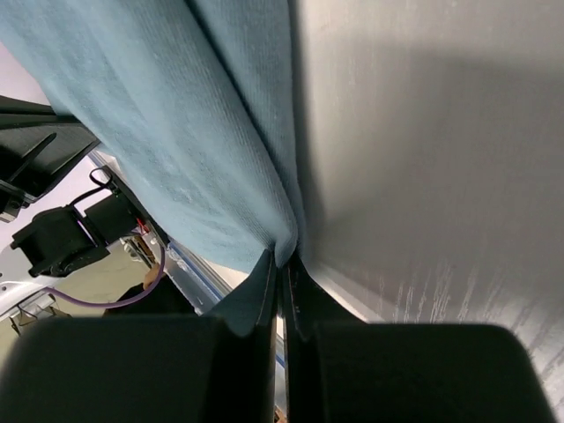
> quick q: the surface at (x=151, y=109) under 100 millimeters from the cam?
nope
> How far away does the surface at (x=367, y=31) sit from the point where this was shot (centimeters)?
6.4 centimeters
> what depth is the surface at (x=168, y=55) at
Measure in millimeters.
103 millimeters
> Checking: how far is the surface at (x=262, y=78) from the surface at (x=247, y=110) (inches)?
0.6 inches
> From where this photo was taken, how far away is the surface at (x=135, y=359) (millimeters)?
32 millimeters
